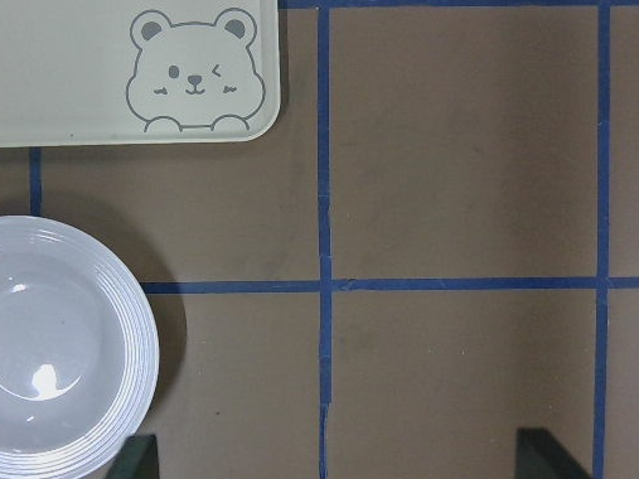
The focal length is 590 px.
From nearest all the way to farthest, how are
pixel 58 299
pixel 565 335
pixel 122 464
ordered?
pixel 122 464 < pixel 58 299 < pixel 565 335

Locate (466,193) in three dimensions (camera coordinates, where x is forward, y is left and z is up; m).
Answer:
(0.505, -0.125, 0.039)

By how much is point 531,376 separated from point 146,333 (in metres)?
0.327

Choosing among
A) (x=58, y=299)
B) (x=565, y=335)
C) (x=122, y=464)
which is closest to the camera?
(x=122, y=464)

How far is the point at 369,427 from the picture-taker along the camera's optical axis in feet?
1.673

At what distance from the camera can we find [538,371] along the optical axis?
0.516 m

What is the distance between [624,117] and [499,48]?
0.122m

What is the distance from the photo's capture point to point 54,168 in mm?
484

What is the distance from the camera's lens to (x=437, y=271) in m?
0.507

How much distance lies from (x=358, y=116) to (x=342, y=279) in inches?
5.46

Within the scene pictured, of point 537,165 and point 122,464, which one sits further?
point 537,165

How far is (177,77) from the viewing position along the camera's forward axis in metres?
0.484

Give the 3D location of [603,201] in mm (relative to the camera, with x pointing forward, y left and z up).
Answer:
(511, -241, 33)

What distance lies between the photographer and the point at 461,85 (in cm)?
50.0

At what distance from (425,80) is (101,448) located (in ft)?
1.337

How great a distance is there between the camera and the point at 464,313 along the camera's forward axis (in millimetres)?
510

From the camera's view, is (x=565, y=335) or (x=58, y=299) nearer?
(x=58, y=299)

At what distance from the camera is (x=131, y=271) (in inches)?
19.36

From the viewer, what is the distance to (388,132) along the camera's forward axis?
0.499 metres

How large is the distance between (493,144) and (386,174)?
0.094m

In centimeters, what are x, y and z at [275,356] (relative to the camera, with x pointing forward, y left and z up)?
(50.3, 3.8, -10.0)

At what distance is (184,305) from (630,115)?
412mm
